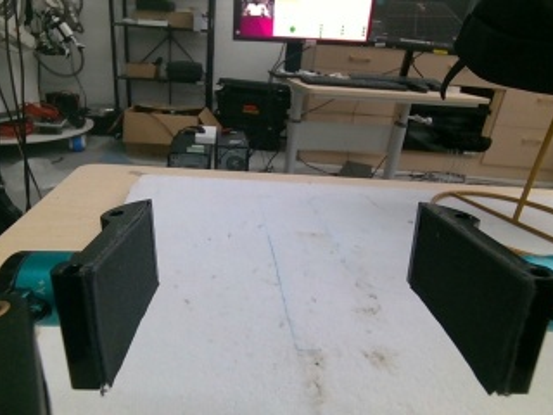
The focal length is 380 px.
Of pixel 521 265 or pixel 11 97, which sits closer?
pixel 521 265

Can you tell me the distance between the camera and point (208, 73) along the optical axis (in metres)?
3.034

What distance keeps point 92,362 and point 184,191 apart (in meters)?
0.340

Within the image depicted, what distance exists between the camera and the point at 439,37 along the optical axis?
185.7 centimetres

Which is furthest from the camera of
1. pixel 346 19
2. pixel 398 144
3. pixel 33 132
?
pixel 33 132

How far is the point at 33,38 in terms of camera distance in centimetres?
223.3

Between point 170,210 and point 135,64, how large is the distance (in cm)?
286.4

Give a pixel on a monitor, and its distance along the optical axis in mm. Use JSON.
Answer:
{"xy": [303, 19], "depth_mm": 1653}

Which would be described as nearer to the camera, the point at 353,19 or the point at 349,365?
the point at 349,365

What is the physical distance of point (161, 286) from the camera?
0.827 ft

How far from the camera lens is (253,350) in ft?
0.688

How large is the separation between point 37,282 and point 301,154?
2.834 metres

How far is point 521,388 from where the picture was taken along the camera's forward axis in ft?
0.255

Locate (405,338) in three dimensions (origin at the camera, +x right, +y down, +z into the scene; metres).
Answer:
(0.077, 0.079, 0.232)

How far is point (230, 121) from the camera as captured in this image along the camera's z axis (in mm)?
2826

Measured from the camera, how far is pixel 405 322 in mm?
246

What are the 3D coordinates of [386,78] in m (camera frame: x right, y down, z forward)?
(0.529, -0.626, 1.865)

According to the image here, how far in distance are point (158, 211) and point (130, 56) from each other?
3.235 m
